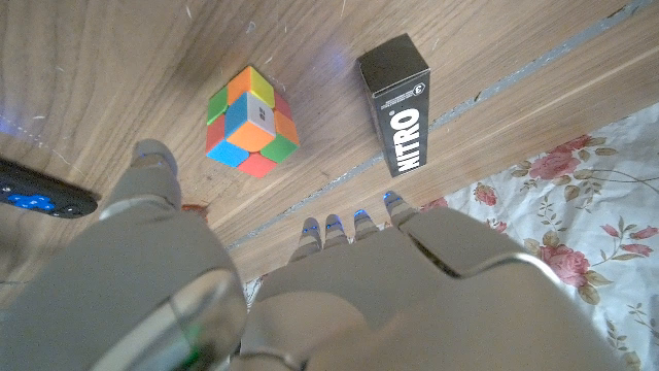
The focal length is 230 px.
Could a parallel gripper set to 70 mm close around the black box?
yes
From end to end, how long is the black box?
124 mm
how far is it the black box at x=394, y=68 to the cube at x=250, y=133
112 mm
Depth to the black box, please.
167 mm
